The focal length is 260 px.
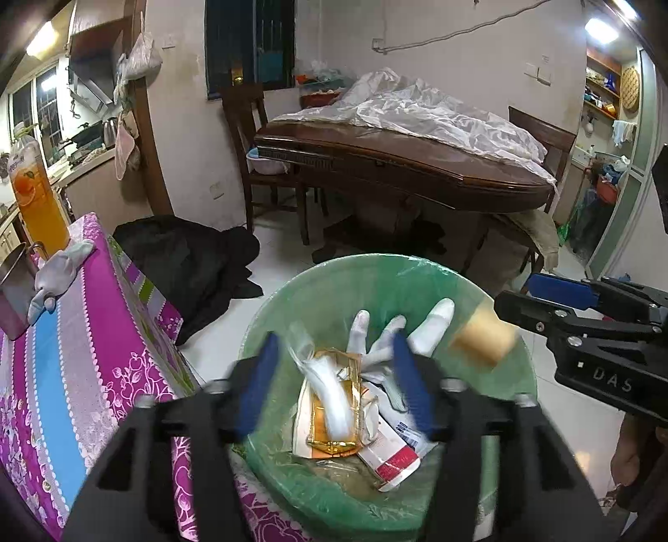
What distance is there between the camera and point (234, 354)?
0.974 metres

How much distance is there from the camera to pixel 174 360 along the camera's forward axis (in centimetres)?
36.7

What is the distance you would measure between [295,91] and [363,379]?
1.949m

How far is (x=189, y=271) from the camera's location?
1.042 metres

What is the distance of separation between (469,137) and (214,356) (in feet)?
4.021

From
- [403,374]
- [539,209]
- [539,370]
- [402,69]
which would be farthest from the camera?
[402,69]

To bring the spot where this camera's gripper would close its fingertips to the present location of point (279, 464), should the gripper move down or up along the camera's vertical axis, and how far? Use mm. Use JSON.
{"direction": "down", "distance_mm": 84}

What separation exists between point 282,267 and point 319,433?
119.7cm

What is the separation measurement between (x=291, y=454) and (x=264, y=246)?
55.45 inches

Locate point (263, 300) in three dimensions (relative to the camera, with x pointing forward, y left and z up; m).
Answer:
(1.190, 0.353, -0.120)

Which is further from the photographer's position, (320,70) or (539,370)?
(320,70)

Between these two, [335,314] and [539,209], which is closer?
[335,314]

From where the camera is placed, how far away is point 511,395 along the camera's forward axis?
0.164 meters

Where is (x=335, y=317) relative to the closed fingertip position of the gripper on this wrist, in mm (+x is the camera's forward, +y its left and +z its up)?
(148, 2, -11)

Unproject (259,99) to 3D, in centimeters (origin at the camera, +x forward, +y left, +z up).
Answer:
(126.5, 48.2, 110.1)

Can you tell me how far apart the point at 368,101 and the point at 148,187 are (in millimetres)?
1251

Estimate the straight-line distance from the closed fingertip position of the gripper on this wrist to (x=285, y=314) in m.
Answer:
0.108

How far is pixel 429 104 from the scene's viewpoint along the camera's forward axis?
1.066 meters

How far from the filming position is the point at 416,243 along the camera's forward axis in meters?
1.173

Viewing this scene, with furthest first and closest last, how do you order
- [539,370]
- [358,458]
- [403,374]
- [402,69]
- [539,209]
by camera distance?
[402,69] → [539,209] → [539,370] → [358,458] → [403,374]

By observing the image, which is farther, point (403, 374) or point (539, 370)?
point (539, 370)

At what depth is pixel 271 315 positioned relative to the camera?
0.211 meters

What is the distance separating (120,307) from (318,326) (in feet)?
0.739

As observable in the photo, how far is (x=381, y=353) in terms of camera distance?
250 mm

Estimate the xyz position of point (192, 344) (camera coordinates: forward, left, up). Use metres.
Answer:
(0.989, 0.647, -0.309)

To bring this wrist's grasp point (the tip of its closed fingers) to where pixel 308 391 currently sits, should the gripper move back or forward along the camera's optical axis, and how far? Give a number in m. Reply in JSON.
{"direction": "forward", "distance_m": 0.113}

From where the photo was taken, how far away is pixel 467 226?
1390 mm
